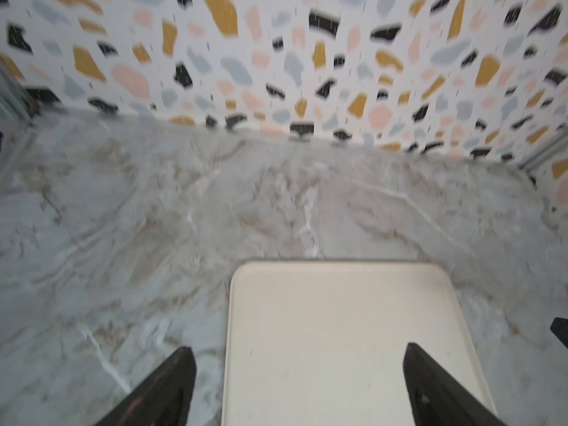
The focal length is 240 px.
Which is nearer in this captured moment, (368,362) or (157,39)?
(368,362)

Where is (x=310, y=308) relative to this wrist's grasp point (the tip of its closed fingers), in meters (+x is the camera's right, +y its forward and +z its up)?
(0.035, 0.264, -0.083)

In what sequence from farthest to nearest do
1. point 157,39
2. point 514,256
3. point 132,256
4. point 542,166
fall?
point 542,166
point 514,256
point 157,39
point 132,256

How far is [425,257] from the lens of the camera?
1.436 feet

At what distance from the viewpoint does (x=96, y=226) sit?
378mm

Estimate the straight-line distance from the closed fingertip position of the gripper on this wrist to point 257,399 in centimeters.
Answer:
26.1

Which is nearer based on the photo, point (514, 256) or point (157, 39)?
point (157, 39)

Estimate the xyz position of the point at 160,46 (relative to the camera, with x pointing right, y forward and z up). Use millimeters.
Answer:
(-194, 403, 246)

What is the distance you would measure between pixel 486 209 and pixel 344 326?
45.9cm

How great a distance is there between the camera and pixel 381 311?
1.213 feet

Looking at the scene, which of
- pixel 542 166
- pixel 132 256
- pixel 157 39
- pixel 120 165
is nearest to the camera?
pixel 132 256

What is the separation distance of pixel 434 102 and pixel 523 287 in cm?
39.7

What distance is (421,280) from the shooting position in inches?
16.01

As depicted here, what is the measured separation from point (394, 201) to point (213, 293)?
390 millimetres

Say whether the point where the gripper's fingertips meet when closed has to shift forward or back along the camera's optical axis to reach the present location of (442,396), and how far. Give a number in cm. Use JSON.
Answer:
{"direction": "back", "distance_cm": 3.1}

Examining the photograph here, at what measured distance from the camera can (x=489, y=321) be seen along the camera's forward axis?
0.39 m

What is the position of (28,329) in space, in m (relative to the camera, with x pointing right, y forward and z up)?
(-0.305, 0.303, -0.131)

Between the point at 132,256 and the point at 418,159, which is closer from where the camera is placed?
the point at 132,256

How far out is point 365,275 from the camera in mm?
397

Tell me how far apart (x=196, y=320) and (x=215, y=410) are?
10.3 cm

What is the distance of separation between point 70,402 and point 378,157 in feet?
2.08

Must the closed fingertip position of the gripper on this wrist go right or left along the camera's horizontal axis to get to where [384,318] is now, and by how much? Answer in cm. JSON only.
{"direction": "right", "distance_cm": 15.5}

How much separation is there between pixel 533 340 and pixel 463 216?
24.1 cm

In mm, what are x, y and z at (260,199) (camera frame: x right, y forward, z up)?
(-42, 447, 22)

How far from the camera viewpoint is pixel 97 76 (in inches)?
17.19

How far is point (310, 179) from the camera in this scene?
1.611 feet

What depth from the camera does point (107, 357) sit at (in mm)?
299
